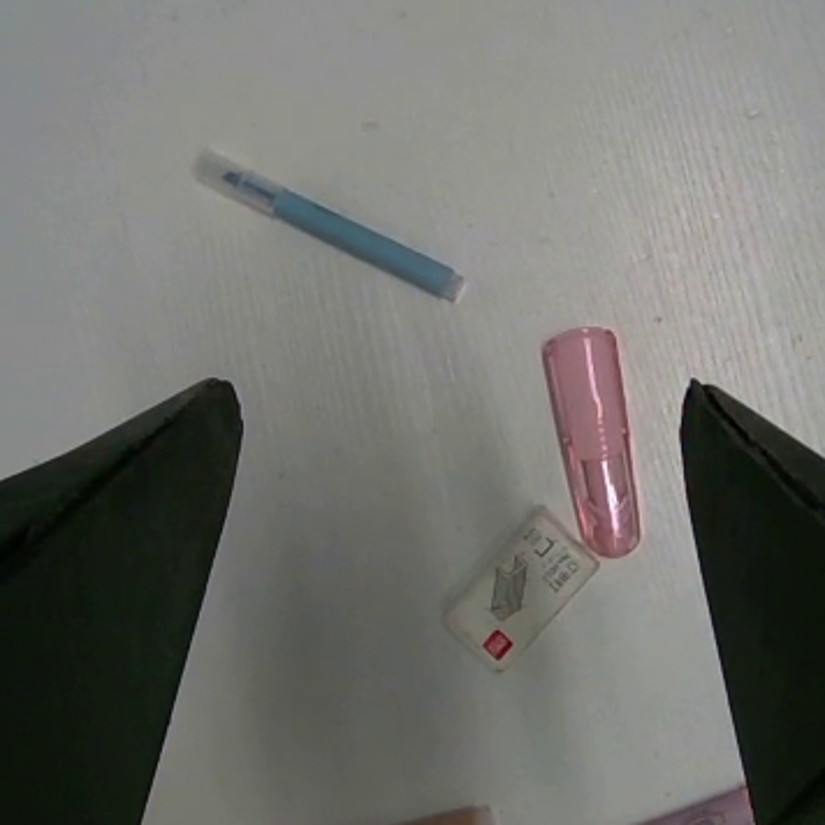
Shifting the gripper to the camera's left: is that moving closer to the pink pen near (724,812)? no
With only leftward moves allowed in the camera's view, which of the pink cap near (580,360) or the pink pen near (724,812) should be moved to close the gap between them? the pink pen
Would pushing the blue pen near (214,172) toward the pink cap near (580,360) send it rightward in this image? yes
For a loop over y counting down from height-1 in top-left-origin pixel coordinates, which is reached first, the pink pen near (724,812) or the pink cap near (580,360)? the pink pen
